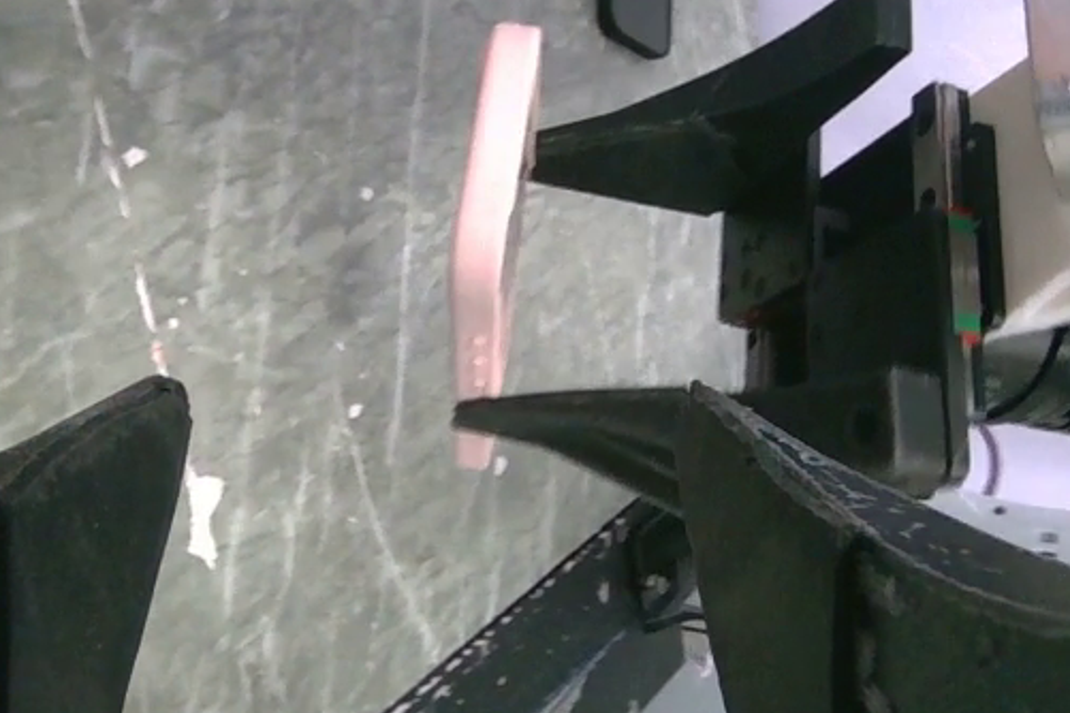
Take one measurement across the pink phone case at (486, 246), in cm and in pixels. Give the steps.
Real size ≈ 9.3 cm
Opposite edges: (468, 397), (515, 24)
Apparent size = sqrt((515 - 468)^2 + (397 - 24)^2) = 376 px
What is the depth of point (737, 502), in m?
0.113
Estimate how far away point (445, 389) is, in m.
0.443
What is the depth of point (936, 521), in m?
0.091
